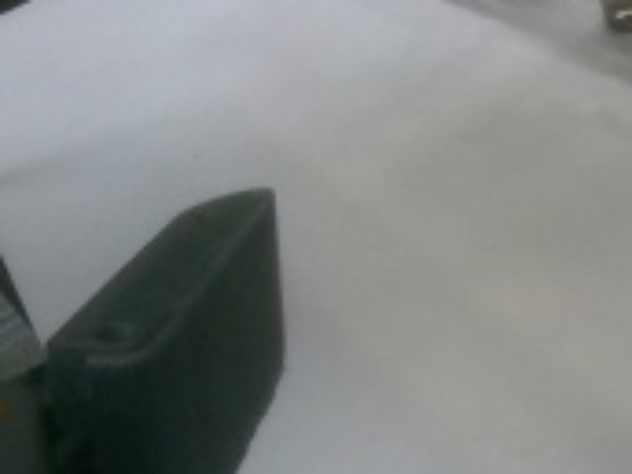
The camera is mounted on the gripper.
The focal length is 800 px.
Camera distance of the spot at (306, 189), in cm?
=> approx. 30.0 cm
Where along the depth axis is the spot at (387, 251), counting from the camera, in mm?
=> approx. 261 mm
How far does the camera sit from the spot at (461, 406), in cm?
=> approx. 21.1 cm
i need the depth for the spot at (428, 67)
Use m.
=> approx. 0.328 m
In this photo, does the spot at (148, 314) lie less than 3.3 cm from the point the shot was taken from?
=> no
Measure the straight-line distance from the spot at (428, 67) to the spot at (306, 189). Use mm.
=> approx. 77 mm
